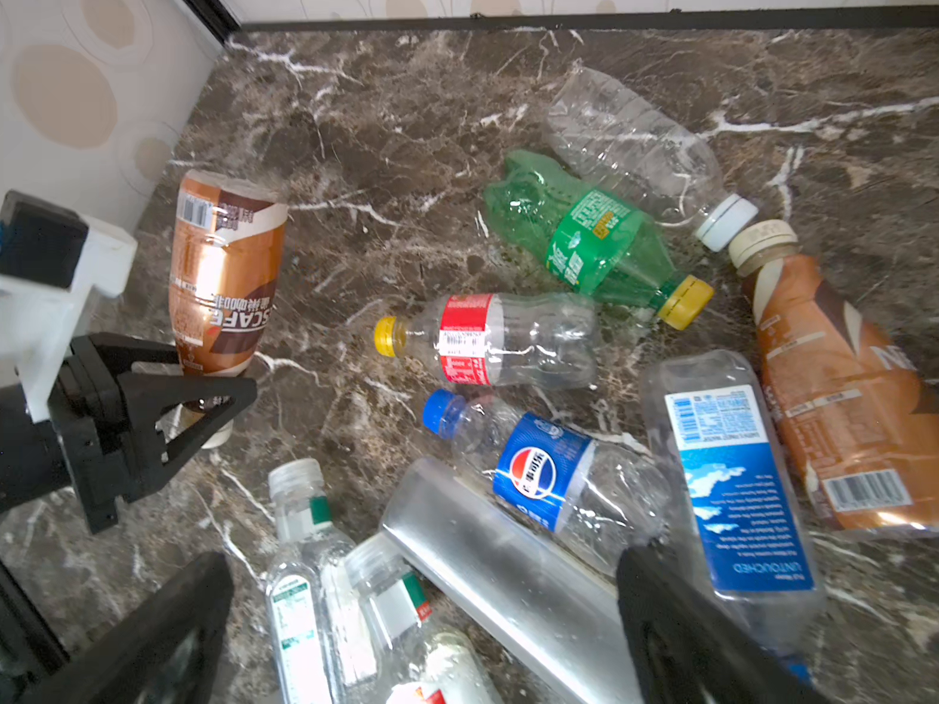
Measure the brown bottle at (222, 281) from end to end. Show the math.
Actual size ≈ 11.2 cm
Edge pixels: (210, 375), (236, 179)
Apparent size = √((236 − 210)² + (375 − 179)²) = 198 px
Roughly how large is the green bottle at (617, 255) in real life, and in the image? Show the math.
Actual size ≈ 15.4 cm
Edge pixels: (493, 183), (703, 306)
Apparent size = √((703 − 493)² + (306 − 183)²) = 243 px
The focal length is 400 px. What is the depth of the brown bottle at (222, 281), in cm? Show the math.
Depth = focal length × actual size / apparent size = 400 × 11.2 / 198 = 22.6 cm
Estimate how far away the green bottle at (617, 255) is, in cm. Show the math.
Depth = focal length × actual size / apparent size = 400 × 15.4 / 243 = 25.3 cm
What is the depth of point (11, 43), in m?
0.45
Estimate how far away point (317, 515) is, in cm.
30.9
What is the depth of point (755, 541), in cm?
19.1
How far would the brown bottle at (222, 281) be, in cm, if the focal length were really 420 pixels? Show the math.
Depth = focal length × actual size / apparent size = 420 × 11.2 / 198 = 23.8 cm
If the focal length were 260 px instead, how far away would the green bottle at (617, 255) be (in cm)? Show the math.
Depth = focal length × actual size / apparent size = 260 × 15.4 / 243 = 16.5 cm
